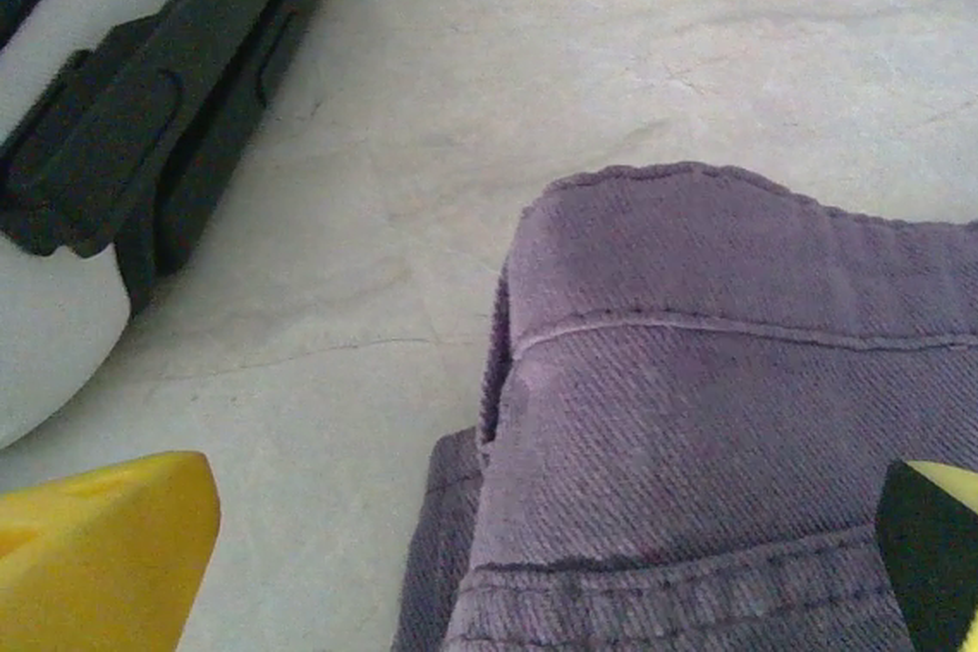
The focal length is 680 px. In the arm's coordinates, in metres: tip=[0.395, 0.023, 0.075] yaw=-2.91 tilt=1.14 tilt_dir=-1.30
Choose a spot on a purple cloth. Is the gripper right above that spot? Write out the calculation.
Purple cloth: pixel (631, 530)
Going straight down, the gripper lands at: (560, 524)
Error right in the picture ≈ 0.011 m
Error up in the picture ≈ -0.002 m
Picture right, in the arm's axes = (cos(yaw), sin(yaw)) = (cos(-2.91), sin(-2.91)) = (-0.973, -0.230)
Picture up, in the arm's axes = (-sin(yaw), cos(yaw)) = (0.230, -0.973)
Move = error right · picture right + error up · picture up = 0.011 · (-0.973, -0.230) + (-0.002) · (0.230, -0.973) = (-0.011, -0.001) m
New position = tip + move = (0.395, 0.023) + (-0.011, -0.001) = (0.384, 0.022) m
Distance to move = √((-0.011)² + (-0.001)²) = 0.011 m
Lined up (within 0.02 m)? 0.011 < 0.02, so yes
